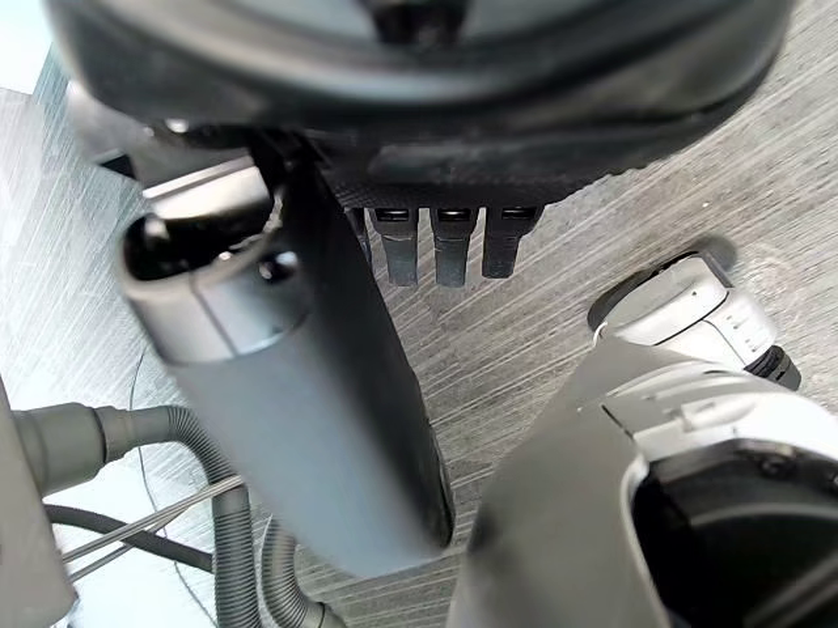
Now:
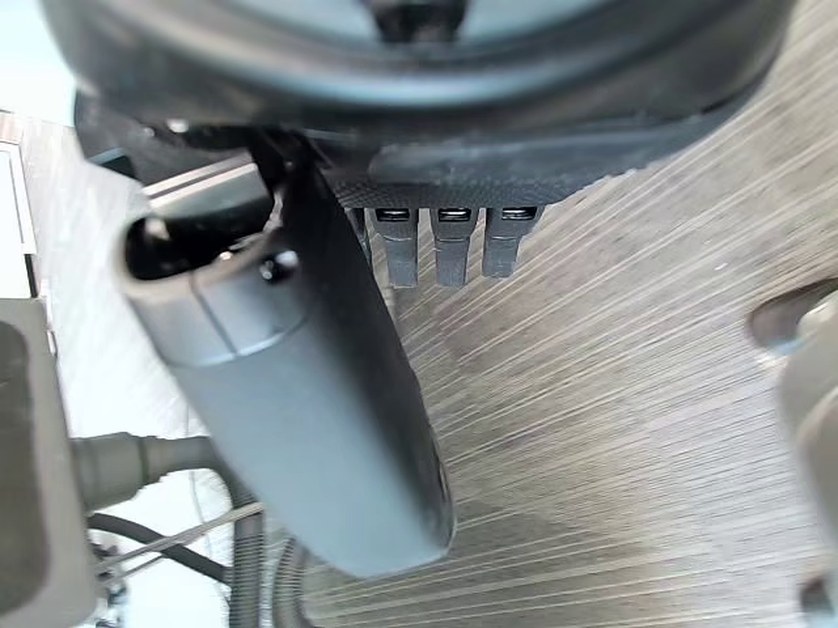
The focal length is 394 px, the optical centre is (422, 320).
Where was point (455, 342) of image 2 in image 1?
[434, 300]
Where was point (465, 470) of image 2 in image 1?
[450, 430]
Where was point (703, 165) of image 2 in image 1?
hidden
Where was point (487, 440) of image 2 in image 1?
[473, 397]
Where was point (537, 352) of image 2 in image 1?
[522, 304]
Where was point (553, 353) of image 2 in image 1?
[538, 304]
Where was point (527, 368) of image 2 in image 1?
[511, 321]
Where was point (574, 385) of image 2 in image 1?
[560, 334]
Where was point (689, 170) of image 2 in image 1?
hidden
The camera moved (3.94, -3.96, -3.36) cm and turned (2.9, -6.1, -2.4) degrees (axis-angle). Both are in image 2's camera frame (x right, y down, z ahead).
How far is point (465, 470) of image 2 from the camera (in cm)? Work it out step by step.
Match in image 1: (450, 430)
Lens distortion: small
With the camera's turn undone = (450, 430) rotated by (-2.9, 6.1, 2.4) degrees = (488, 455)
Shift in x = 488 − 465 = 23 px
Pixels from centre = 488 − 422 = 66 px
Depth = (focal length × move right − pixels from centre × move ahead) / shift = (394 × 3.94 − 66 × (-3.36)) / 23 = (1552.36 − (-221.76)) / 23 = 1774.12 / 23 = 77.1 cm
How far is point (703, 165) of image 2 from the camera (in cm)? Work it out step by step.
Match in image 1: hidden, so can't triangulate
Depth ≈ 51.4 cm
